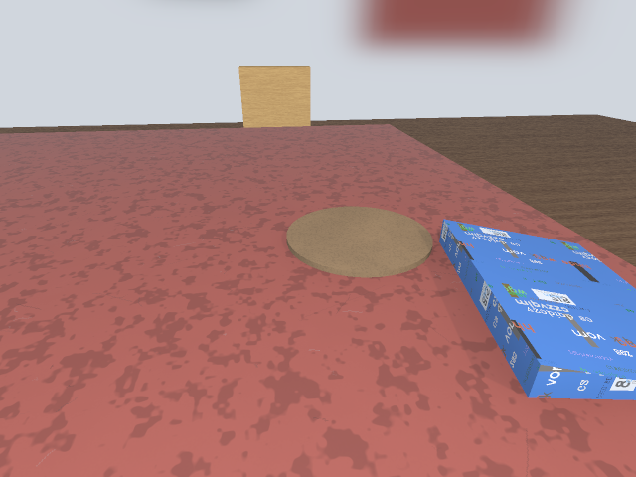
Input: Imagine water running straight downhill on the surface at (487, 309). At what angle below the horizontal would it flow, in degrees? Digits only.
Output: 90
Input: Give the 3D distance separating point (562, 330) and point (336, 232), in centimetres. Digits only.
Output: 15
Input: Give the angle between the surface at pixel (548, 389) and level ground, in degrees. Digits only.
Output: 90
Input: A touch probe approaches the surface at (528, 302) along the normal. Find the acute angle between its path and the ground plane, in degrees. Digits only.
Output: 80
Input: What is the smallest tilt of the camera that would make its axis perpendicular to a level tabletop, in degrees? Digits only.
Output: 63
